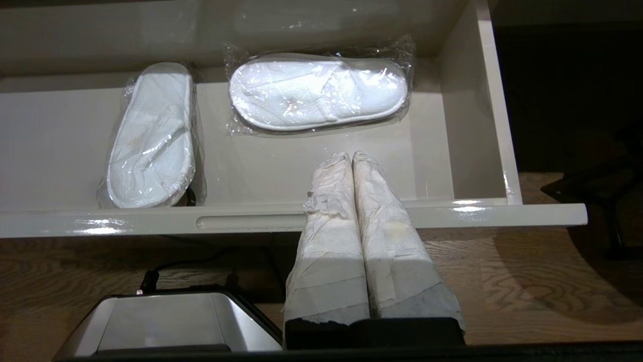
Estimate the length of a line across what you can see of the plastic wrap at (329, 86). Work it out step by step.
Real size ~ 28.8 cm
Endpoints: (229, 91), (411, 82)
Size in the image = sqrt((411 - 229)**2 + (91 - 82)**2) = 182 px
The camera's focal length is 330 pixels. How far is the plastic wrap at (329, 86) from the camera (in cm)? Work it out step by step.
Depth = focal length * real size / size in the image = 330 * 28.8 / 182 = 52.2 cm
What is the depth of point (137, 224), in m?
0.334
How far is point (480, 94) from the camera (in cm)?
39.8
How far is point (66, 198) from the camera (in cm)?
50.8
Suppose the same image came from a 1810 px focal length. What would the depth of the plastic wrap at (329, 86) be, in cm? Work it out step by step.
Depth = focal length * real size / size in the image = 1810 * 28.8 / 182 = 286.4 cm
